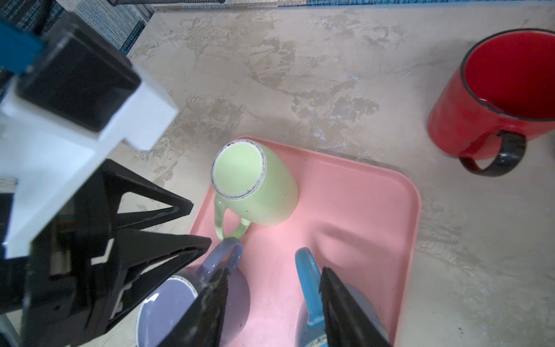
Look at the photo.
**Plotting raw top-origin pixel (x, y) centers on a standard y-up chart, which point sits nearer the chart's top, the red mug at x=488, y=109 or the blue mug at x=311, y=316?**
the blue mug

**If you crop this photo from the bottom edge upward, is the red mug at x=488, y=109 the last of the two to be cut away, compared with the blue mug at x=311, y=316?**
yes

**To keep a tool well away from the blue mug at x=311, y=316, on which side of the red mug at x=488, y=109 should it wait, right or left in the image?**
right

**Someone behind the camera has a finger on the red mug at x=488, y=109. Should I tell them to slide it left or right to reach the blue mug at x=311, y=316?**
left

